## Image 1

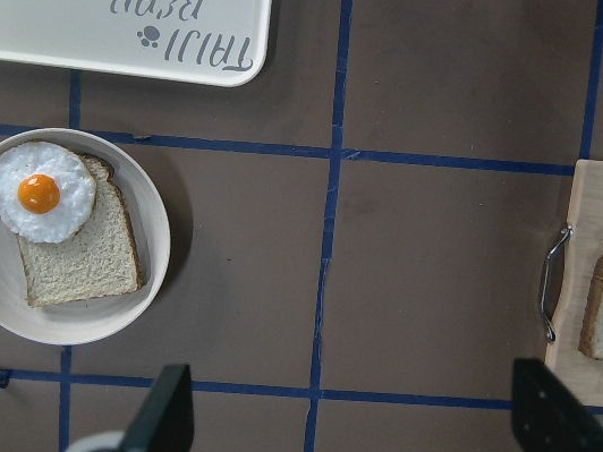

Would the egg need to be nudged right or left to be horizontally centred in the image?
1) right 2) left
1

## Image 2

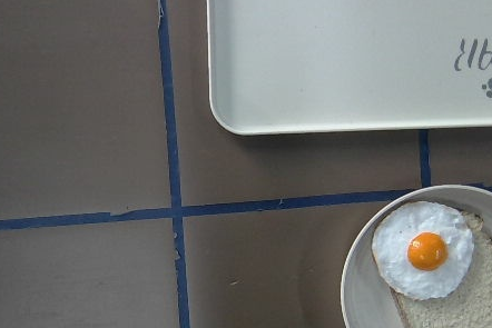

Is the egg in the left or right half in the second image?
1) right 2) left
1

